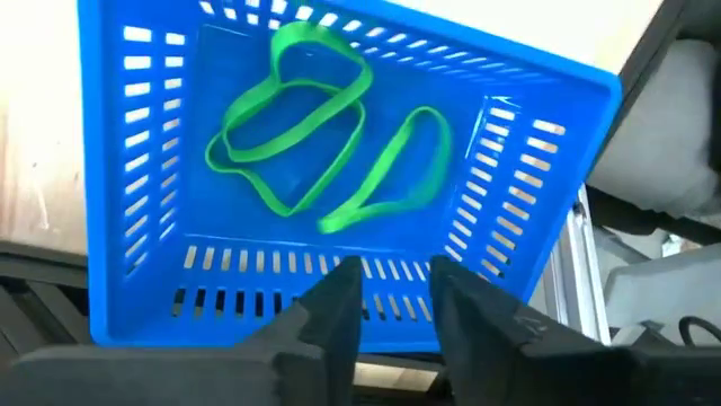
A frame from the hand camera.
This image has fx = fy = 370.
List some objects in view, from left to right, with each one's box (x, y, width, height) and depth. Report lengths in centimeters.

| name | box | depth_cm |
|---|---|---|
| blue plastic basket | [79, 0, 541, 352] | 15.0 |
| green elastic band | [205, 21, 247, 212] | 13.8 |

